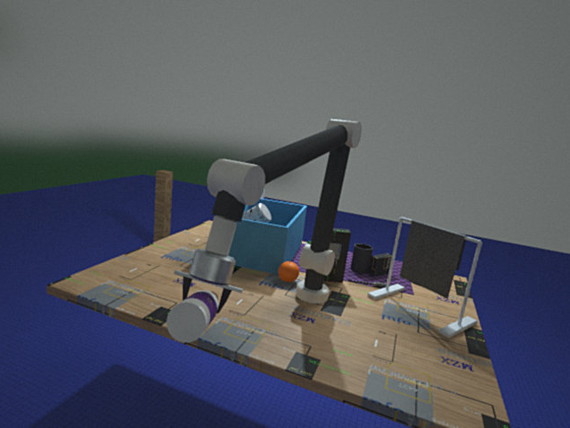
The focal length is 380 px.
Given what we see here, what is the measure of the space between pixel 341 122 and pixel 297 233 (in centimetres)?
52.7

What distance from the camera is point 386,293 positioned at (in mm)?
1233

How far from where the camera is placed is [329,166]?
3.560 feet

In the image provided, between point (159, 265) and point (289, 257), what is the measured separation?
452mm

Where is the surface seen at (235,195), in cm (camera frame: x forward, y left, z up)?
(66.4, 8.8, 3.2)

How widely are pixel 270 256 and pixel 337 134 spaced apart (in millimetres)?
488

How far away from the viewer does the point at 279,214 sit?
1636mm

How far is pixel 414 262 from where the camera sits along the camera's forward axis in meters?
1.163

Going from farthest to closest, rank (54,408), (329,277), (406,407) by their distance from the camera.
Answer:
(54,408), (329,277), (406,407)

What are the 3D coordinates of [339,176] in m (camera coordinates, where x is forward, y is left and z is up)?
(1.082, -0.153, 0.104)

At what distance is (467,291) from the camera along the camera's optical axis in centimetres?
105.8

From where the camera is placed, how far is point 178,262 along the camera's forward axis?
4.212ft

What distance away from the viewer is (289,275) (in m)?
1.215

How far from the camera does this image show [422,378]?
2.772ft

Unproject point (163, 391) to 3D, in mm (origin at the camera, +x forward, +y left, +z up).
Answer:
(1744, 573, -836)

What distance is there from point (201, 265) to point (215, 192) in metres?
0.136

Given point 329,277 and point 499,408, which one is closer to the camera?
point 499,408

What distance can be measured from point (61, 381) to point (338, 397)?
1545 mm

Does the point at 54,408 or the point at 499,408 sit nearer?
the point at 499,408

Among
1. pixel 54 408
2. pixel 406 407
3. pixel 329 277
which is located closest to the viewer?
pixel 406 407

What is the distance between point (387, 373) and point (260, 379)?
1.243m

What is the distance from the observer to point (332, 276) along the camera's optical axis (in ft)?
4.220

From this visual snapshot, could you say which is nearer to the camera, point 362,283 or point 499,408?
point 499,408
